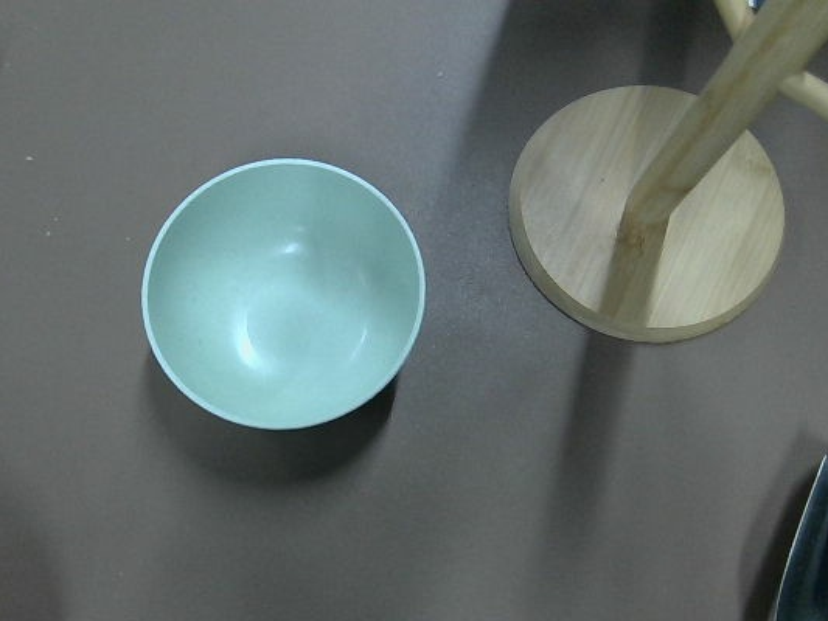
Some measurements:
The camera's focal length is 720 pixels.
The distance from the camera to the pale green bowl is 39 cm.
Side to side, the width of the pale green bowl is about 13 cm.
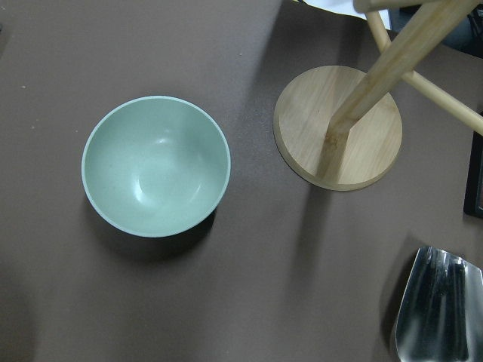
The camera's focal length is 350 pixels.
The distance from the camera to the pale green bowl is 37 cm.
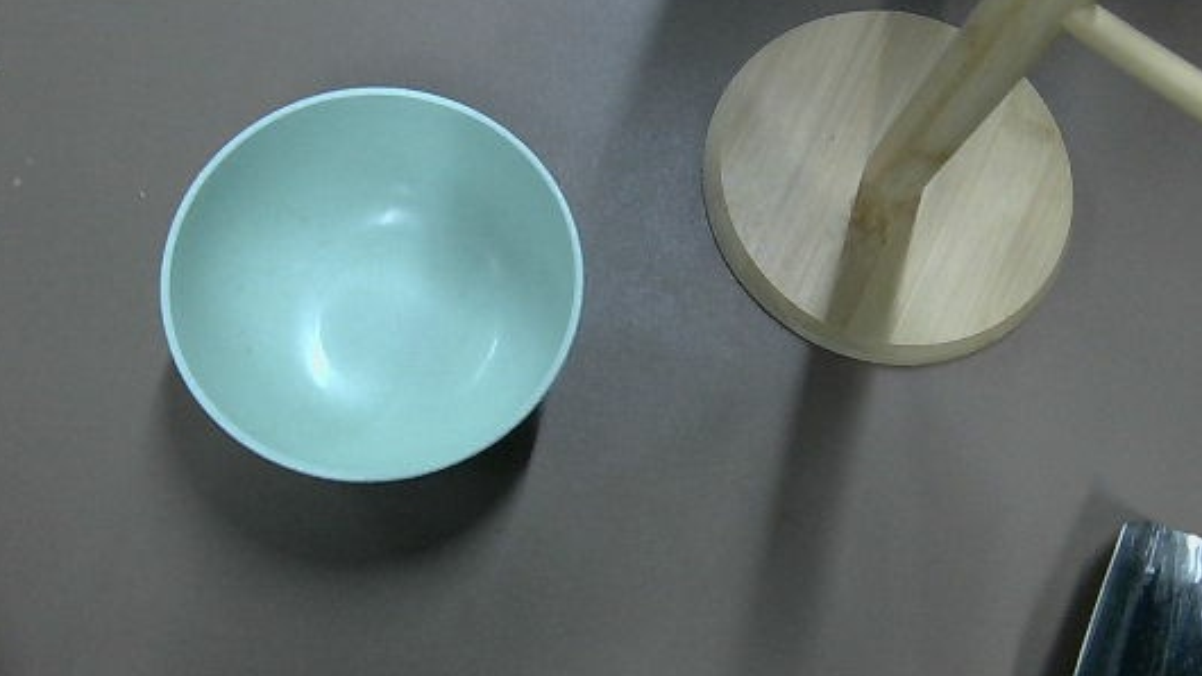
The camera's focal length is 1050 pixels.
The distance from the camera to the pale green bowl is 39 cm.
